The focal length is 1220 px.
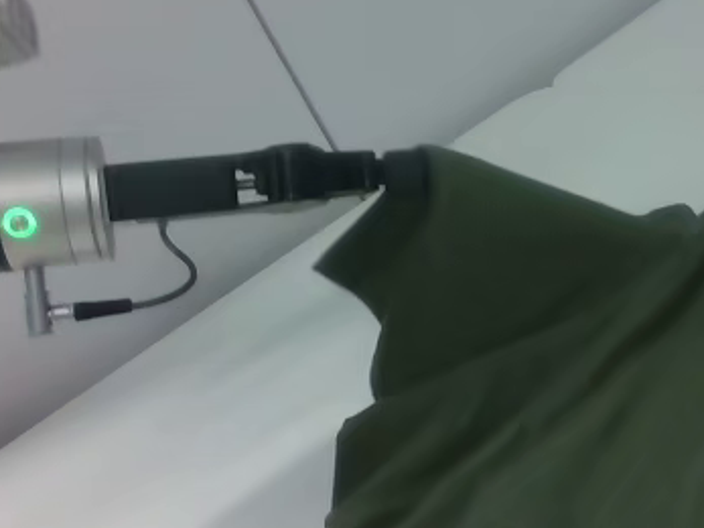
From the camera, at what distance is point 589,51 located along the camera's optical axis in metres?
0.923

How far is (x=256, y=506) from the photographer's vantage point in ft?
1.863

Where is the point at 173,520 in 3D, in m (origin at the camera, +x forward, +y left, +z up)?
(0.601, 0.084, -0.122)

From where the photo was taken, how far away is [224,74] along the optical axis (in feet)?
2.809

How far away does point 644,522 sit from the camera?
395 millimetres

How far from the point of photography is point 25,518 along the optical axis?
2.309 ft

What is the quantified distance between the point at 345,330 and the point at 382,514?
0.713 feet

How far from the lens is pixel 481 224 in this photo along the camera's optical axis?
0.533 metres

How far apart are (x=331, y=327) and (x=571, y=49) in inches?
14.28

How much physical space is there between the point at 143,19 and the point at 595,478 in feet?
1.688

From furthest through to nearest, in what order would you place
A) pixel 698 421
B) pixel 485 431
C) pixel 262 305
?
pixel 262 305, pixel 485 431, pixel 698 421

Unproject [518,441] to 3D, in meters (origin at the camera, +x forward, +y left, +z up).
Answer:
(0.478, -0.065, -0.070)

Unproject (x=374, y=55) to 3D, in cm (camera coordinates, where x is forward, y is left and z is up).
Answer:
(89.2, -1.6, 15.1)

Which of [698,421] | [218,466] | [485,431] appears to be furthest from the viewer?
[218,466]

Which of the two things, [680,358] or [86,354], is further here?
[86,354]

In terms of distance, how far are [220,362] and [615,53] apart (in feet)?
1.210

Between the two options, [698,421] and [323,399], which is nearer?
[698,421]

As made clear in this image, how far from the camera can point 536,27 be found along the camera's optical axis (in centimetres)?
93.4

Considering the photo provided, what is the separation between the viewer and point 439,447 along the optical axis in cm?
50.7

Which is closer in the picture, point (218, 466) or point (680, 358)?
point (680, 358)

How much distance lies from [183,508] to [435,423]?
6.00 inches

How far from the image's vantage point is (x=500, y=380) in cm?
52.6

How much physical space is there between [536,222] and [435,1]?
0.410m
